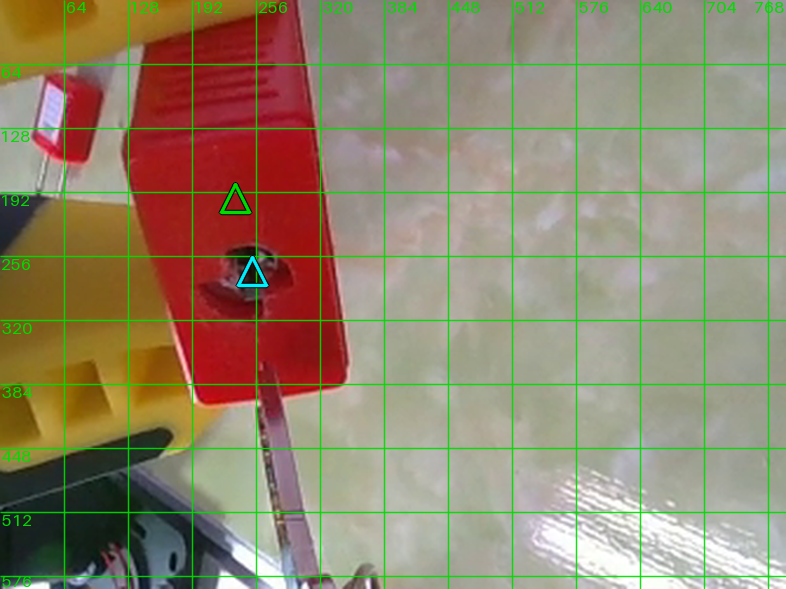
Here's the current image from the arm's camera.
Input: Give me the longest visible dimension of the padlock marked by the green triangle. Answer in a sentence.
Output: I'd put the padlock marked by the green triangle at 1.8 inches.
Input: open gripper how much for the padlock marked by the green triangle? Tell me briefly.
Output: Looks like 0.8 inches.
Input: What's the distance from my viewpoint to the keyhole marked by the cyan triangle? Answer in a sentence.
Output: It's roughly 4.2 inches from the lens.
